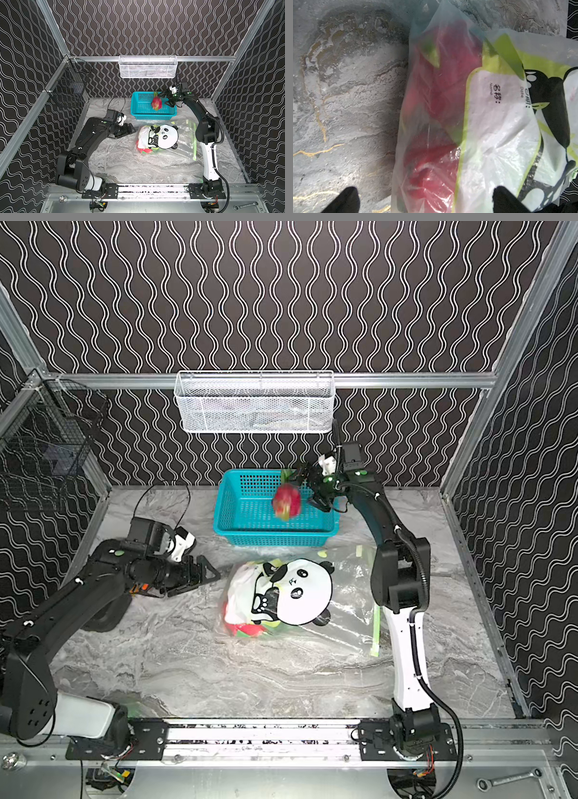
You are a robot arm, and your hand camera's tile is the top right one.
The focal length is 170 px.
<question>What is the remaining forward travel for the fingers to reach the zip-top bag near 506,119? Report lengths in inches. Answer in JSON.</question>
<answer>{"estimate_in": 2.3}</answer>
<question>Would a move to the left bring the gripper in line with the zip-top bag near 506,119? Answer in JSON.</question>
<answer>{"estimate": false}</answer>
